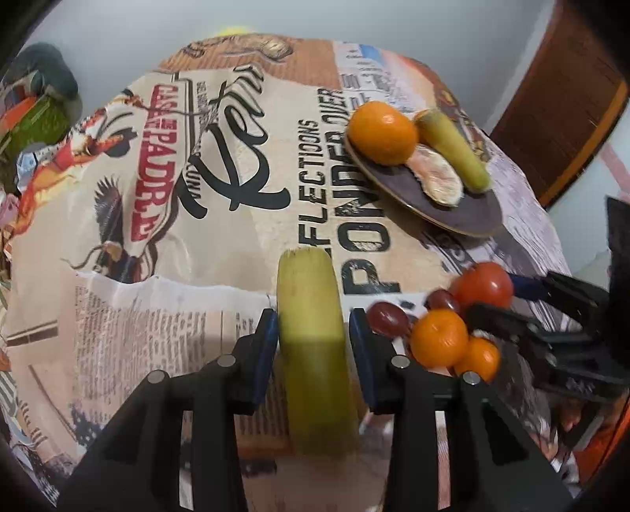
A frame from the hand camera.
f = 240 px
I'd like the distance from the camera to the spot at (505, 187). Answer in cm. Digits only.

27.1

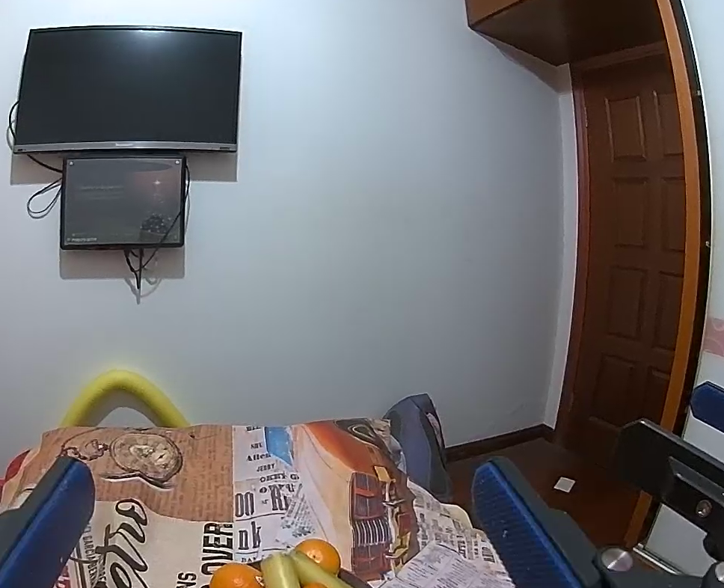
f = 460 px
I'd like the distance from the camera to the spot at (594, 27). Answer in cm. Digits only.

161.8

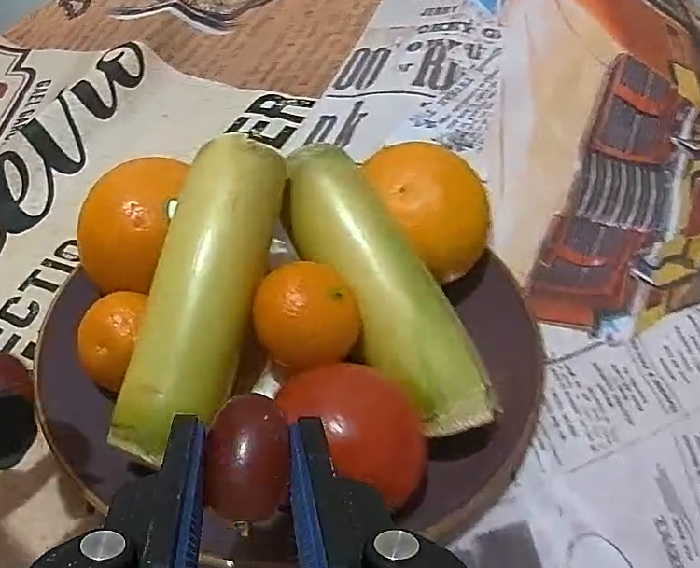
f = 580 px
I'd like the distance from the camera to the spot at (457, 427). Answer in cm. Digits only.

17.4

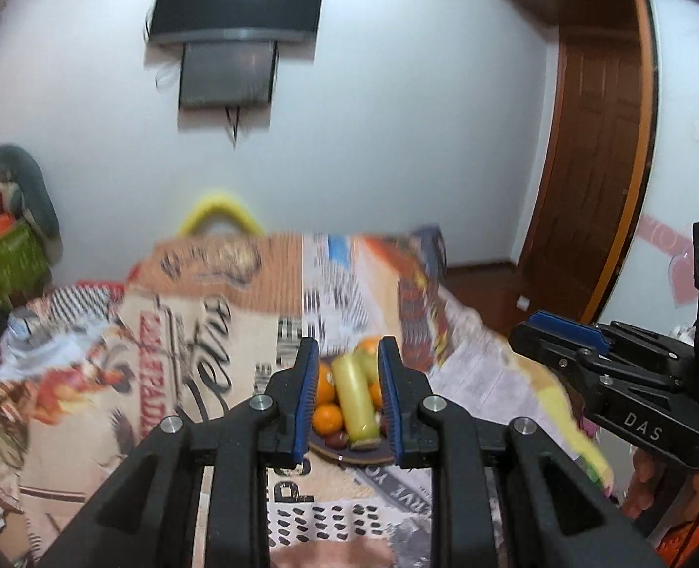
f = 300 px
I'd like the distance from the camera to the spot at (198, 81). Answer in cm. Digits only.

86.9

